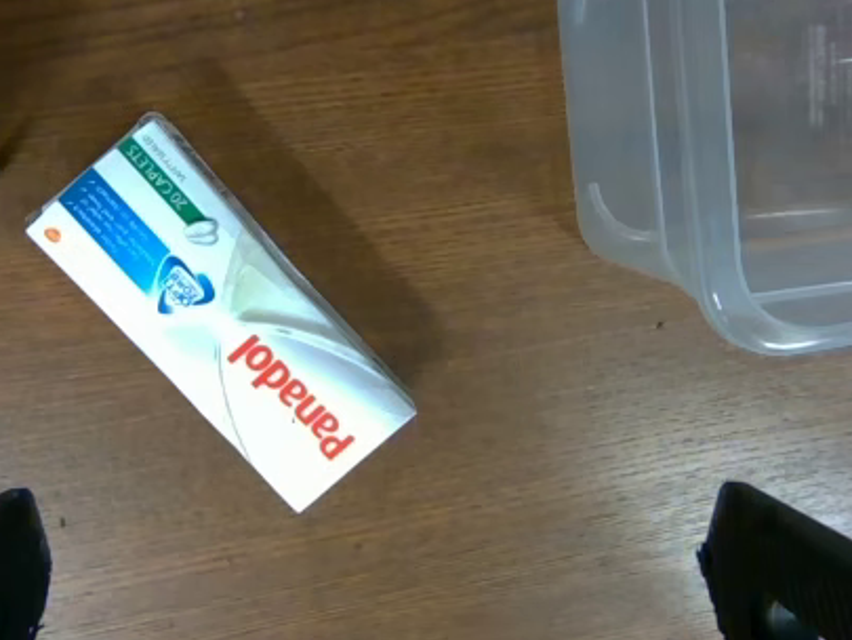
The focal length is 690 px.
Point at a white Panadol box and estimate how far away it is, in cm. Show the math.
Position in the image: (144, 230)
Opposite edges: (90, 169), (355, 466)
Span in the image = sqrt((355 - 90)^2 + (466 - 169)^2) = 398 px
Actual span: about 11.9 cm
Depth = focal length * actual span / span in the image = 690 * 11.9 / 398 = 20.6 cm
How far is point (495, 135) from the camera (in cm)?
23.5
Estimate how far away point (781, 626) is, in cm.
8.2
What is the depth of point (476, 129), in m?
0.234
